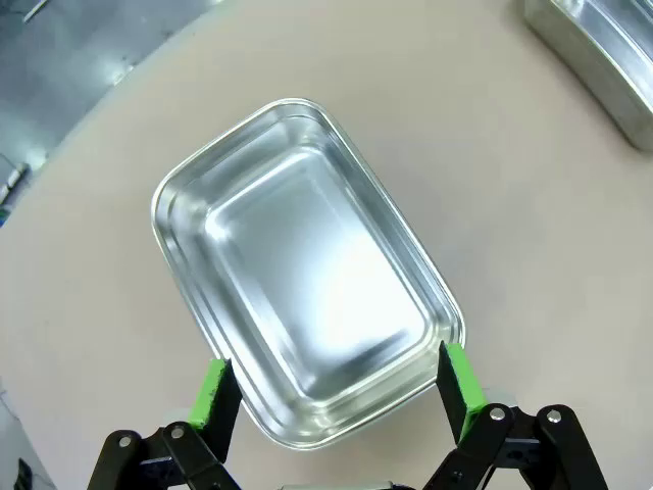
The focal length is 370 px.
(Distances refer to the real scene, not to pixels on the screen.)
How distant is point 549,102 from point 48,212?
46.9 centimetres

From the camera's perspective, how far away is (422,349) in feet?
0.782

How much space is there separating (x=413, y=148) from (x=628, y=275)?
20.3cm

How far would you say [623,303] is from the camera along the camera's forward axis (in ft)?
0.750

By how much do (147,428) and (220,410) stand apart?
19.8cm

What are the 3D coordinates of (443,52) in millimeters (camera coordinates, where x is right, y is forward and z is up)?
(90, 261, 174)

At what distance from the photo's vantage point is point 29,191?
29.1 centimetres

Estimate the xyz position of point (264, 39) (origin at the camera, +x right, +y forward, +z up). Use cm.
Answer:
(-6.1, 27.7, 19.6)

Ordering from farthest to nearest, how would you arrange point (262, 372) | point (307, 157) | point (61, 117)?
point (61, 117)
point (307, 157)
point (262, 372)

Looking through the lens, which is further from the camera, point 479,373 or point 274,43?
point 274,43

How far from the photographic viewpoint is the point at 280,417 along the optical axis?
0.699 ft

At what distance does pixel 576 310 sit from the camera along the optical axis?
0.233 m

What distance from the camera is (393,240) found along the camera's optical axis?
0.242 meters

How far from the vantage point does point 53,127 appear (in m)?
1.354

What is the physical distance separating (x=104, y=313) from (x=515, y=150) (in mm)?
357

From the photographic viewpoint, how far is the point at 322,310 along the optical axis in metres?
0.249

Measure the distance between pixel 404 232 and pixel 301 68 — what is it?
166mm

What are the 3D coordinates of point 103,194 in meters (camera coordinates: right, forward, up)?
(-0.204, 0.278, 0.061)

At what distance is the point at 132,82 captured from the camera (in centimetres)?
28.7

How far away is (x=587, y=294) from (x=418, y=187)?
154 millimetres

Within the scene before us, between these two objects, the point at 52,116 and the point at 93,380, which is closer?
the point at 93,380

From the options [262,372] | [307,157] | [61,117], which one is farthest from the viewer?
[61,117]
